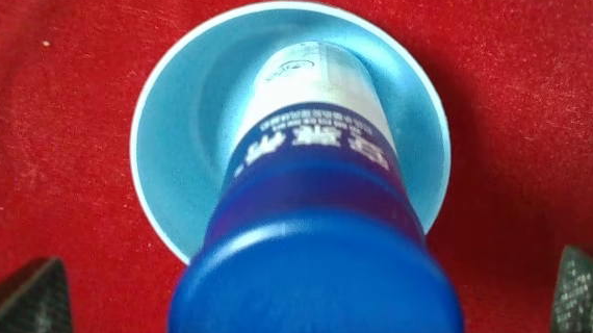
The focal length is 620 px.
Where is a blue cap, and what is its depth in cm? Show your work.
Location: (312, 296)
Endpoints: (175, 296), (456, 296)
Size in pixels = 456 - 175 = 281 px
Physical size ≈ 4.6 cm
Distance = focal length * physical size / size in pixels = 620 * 4.6 / 281 = 10.1 cm
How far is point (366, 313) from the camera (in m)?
0.100
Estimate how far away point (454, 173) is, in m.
0.281
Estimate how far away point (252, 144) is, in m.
0.145
